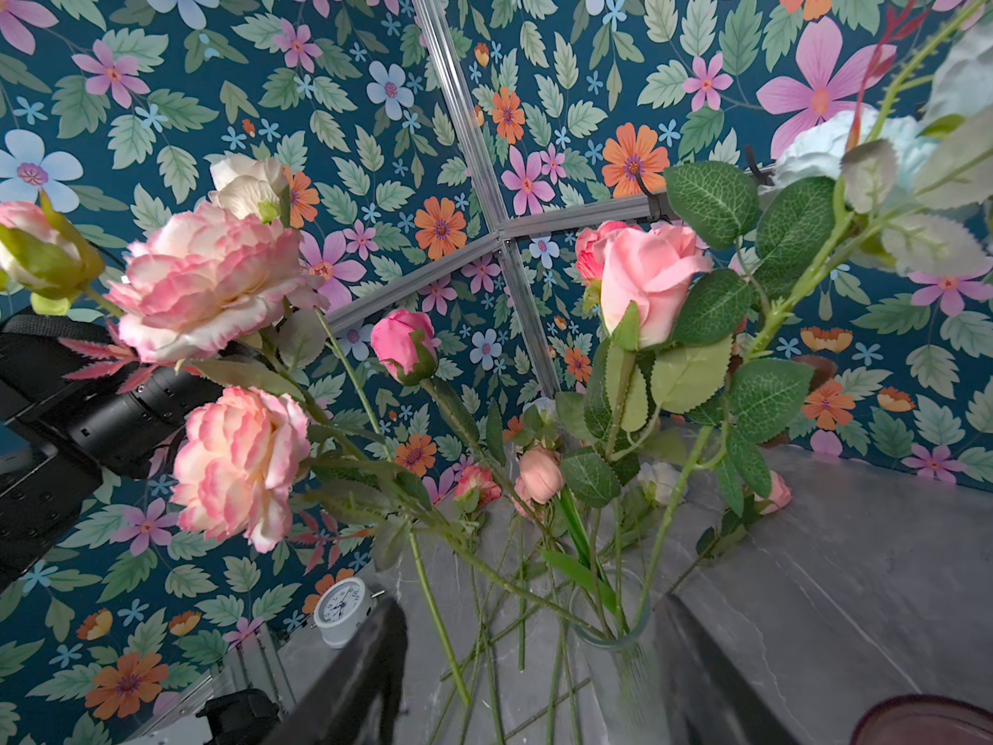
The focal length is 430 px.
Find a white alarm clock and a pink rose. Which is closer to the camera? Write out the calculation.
White alarm clock: pixel (345, 605), depth ≈ 66.7 cm
Pink rose: pixel (243, 451), depth ≈ 17.8 cm
Comparison: 17.8 < 66.7
Closer: pink rose
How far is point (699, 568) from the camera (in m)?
0.568
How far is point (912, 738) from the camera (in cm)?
22.9
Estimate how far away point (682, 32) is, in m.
0.527
